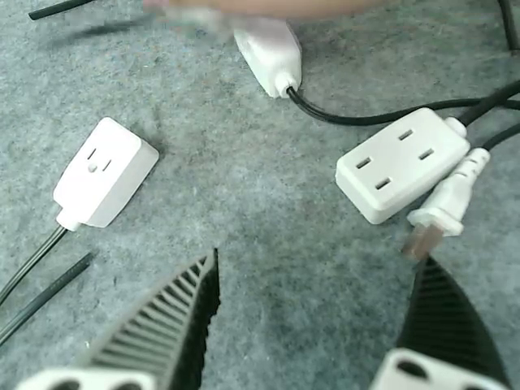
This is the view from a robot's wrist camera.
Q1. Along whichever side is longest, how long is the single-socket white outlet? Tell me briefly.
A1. I'd put the single-socket white outlet at 5.1cm.

